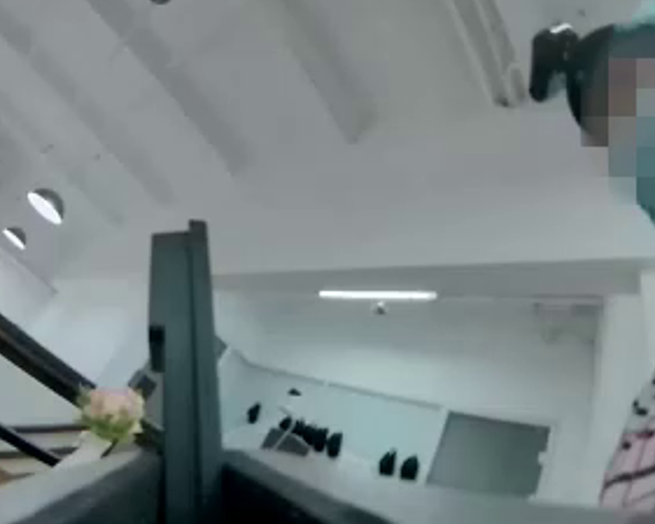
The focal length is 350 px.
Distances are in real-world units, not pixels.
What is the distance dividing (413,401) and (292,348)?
159.5 centimetres

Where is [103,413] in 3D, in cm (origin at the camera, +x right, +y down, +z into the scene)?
(-45.9, 33.9, 61.3)

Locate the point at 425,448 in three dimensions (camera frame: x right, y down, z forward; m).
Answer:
(1.015, 1.703, 3.284)

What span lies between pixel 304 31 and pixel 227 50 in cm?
78.5

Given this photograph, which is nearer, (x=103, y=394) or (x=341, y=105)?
(x=103, y=394)

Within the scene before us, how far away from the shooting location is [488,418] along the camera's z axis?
3268 mm

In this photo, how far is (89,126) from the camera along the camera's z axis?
12.737ft

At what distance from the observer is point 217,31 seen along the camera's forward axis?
2922 millimetres

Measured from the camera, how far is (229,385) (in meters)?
4.640

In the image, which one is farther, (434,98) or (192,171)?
(192,171)

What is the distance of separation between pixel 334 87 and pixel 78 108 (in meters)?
3.375

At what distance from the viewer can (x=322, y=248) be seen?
2.622 m

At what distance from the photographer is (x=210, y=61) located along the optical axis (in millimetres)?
3180

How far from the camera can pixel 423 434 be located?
3.392m

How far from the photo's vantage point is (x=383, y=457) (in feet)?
10.899

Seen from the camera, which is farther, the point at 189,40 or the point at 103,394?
the point at 189,40

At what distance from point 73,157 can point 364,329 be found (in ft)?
15.760
